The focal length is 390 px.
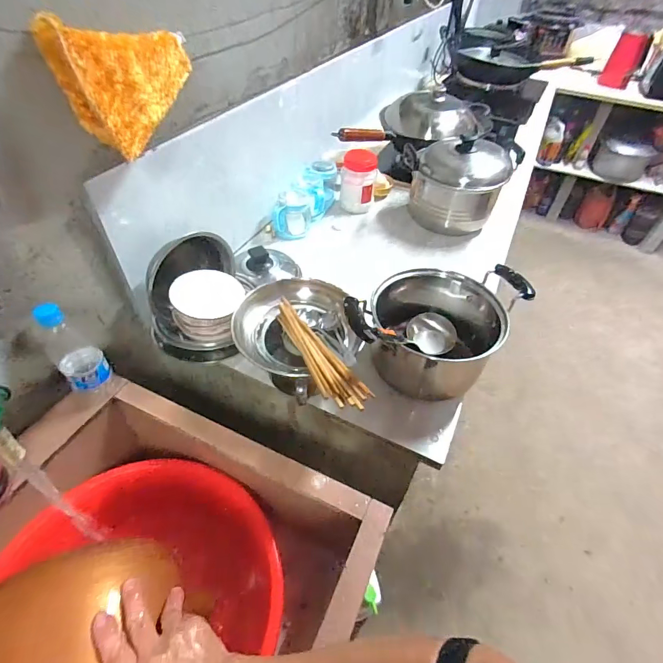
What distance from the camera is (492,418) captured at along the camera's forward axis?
5.512 feet

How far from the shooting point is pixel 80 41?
0.468 metres

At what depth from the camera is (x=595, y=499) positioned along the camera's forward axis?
1362mm

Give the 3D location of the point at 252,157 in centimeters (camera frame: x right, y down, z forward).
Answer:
(-18.4, -40.7, 92.0)

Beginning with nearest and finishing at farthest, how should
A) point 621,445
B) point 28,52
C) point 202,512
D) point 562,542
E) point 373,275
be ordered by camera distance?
point 28,52, point 202,512, point 373,275, point 562,542, point 621,445

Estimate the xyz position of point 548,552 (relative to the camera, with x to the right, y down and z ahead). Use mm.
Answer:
(695, 710, 1260)

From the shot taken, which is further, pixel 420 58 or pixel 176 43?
pixel 420 58

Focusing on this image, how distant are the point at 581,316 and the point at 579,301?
0.422 feet

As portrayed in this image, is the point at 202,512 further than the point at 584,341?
No

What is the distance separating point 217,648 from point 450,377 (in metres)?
0.499

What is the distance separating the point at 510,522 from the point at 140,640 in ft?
4.215

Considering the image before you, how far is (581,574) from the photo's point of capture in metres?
1.236

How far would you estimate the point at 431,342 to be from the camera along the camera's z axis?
784 millimetres

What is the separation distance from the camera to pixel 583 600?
1.195m

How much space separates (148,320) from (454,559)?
3.921 feet

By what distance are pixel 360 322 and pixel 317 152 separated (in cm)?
78.2

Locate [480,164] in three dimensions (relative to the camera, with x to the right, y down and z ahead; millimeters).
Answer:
(383, -429, 1011)

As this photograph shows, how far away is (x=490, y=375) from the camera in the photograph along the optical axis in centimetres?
183.6

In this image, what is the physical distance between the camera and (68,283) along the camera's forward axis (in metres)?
0.621

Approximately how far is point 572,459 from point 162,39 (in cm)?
168.0

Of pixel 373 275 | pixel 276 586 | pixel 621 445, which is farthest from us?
pixel 621 445

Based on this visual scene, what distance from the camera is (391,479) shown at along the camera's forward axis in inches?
29.18

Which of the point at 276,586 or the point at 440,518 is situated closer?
the point at 276,586
